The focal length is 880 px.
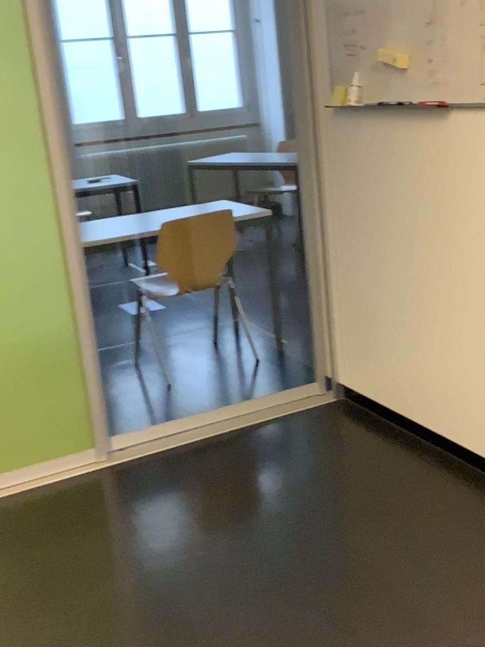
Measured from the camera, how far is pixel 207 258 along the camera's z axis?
4323 mm

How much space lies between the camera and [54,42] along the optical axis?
10.5ft

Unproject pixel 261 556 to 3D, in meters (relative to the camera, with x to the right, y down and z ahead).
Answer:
(0.06, 0.72, 2.76)

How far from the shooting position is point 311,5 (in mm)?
3502

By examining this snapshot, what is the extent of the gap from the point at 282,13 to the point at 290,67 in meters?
0.22

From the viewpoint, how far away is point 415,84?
9.71ft

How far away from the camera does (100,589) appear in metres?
2.68

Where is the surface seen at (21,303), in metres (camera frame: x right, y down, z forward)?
(-0.82, -0.07, 3.33)

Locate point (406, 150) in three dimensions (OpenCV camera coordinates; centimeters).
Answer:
(59, -62, 312)

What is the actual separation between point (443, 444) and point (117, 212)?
236 cm

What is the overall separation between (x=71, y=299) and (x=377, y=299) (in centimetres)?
120

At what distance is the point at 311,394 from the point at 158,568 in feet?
4.64

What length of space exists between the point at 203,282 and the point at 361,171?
1.23 meters

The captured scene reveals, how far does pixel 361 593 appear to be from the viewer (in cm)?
251

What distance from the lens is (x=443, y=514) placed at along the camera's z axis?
2.88m

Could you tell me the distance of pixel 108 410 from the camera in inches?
162

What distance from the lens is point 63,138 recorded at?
330 cm
